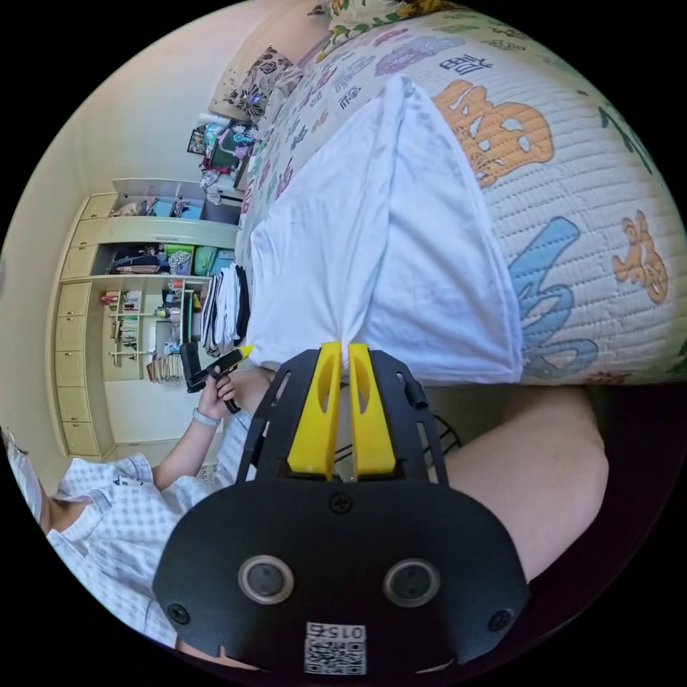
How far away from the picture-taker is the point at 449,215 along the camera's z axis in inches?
4.16

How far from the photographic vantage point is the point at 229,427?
0.38m

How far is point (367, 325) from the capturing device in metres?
0.17

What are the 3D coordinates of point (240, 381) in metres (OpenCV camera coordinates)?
(-0.253, 0.081, 0.457)

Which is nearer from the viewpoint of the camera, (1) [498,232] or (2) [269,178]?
(1) [498,232]

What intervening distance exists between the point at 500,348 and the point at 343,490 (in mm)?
123

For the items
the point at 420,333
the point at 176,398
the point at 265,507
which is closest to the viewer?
the point at 265,507

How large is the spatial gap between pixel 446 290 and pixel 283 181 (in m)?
0.45

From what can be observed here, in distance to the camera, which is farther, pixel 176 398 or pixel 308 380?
pixel 176 398

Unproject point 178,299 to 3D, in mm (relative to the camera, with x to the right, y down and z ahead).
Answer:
(-1819, -538, 1743)

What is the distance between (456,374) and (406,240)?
0.11 metres

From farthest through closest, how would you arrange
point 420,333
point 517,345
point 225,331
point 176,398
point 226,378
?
point 176,398, point 225,331, point 226,378, point 420,333, point 517,345

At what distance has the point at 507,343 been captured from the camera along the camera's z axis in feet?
0.33

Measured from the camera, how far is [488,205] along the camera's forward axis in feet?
0.27

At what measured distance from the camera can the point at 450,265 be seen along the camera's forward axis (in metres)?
0.11

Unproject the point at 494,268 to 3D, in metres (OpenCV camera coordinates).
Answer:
(0.085, -0.045, 0.089)

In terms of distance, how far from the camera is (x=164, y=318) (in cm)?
175.5

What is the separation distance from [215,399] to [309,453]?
0.41 meters

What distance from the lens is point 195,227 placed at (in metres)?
1.65

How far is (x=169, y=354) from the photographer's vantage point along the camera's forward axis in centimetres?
165.7

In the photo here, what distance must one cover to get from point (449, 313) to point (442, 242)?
0.05 metres

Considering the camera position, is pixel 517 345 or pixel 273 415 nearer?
pixel 273 415

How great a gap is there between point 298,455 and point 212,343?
1.893 ft
